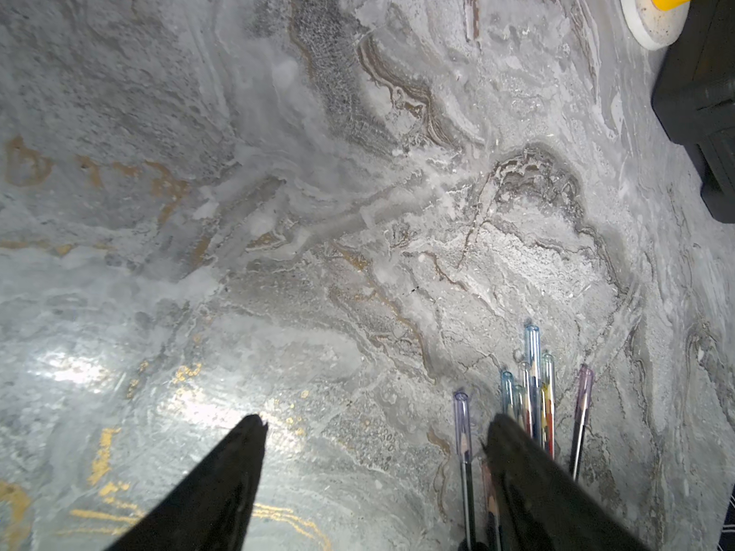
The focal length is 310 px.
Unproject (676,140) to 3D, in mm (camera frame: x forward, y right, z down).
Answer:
(311, 331, -135)

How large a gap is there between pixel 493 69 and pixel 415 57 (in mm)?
65

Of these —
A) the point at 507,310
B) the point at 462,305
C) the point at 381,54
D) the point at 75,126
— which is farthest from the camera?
the point at 507,310

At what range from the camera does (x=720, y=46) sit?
0.258m

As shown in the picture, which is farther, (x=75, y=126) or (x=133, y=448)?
(x=133, y=448)

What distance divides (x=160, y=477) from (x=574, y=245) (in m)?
0.320

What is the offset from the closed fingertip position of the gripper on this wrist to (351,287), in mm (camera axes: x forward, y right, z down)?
(81, -13, -40)

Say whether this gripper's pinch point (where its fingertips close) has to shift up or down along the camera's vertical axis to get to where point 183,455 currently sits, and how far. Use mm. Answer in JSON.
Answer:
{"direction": "down", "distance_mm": 33}

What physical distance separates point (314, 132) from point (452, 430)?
0.205 metres

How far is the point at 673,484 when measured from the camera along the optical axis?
0.402 meters

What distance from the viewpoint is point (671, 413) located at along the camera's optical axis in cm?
38.1

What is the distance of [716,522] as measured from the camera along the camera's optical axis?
48.4cm

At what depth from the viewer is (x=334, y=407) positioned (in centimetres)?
18.2

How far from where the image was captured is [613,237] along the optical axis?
0.949 feet

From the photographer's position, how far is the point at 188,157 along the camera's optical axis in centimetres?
13.9

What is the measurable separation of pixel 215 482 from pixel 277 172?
4.88 inches

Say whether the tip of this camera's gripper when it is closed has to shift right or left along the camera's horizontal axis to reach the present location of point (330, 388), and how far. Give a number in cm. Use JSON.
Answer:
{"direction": "left", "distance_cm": 2.4}

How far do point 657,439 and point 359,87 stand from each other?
500 millimetres

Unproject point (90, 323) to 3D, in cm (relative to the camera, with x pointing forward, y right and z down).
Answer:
(13.1, -11.3, 1.8)

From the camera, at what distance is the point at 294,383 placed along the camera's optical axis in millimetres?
170

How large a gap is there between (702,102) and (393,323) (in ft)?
1.142

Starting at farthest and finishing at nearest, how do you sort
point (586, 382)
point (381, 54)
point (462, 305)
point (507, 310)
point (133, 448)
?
point (586, 382)
point (507, 310)
point (462, 305)
point (381, 54)
point (133, 448)

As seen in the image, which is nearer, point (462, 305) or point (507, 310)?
point (462, 305)

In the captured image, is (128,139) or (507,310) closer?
(128,139)

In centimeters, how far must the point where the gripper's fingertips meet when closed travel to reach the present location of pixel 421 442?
13.3

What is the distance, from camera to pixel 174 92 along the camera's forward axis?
134mm

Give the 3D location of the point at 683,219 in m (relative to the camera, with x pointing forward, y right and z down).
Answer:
(0.351, 0.378, -0.062)
